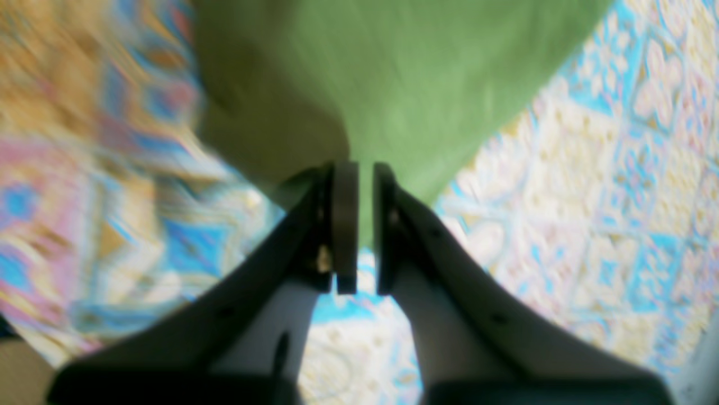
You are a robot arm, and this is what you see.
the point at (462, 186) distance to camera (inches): 8.2
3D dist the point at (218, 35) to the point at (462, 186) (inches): 6.4
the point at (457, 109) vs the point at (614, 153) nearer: point at (457, 109)
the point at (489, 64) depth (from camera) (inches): 7.3
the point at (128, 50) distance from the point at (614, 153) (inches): 13.4
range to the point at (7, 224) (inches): 5.0
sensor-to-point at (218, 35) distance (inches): 5.4
